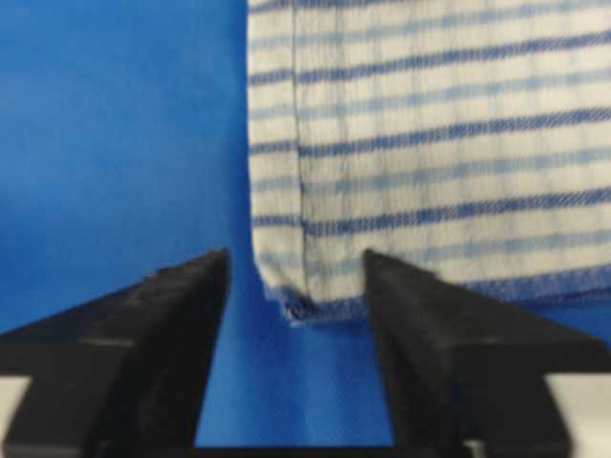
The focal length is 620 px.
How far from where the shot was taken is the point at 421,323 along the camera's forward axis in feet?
0.319

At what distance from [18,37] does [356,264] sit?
0.181 meters

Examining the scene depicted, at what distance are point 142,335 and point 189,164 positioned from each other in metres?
0.152

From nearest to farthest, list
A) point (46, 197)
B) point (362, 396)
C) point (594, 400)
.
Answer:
point (594, 400), point (362, 396), point (46, 197)

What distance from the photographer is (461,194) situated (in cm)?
21.5

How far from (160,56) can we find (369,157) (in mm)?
97

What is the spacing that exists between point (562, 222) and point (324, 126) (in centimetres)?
9.0

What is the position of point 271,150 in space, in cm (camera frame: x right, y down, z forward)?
(-1.1, -3.3, 23.0)

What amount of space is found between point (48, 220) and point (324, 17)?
0.134m

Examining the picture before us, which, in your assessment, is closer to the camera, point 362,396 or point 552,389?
point 552,389

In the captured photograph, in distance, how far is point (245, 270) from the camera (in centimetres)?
22.3

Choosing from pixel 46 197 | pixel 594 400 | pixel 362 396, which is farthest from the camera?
pixel 46 197

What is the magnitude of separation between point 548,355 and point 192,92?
195 millimetres

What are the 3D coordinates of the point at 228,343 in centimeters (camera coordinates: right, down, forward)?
(-2.6, 3.7, 21.8)

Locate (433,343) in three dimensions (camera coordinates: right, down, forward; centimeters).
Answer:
(1.9, 1.6, 9.1)

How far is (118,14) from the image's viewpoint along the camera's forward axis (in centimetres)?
26.2

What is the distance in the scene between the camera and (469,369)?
79mm

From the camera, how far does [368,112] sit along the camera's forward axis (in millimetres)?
229

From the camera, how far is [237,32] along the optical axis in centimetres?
25.2

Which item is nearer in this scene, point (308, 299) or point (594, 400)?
point (594, 400)

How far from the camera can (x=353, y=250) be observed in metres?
0.214

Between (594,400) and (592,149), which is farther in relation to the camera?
(592,149)

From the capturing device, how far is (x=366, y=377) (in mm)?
207
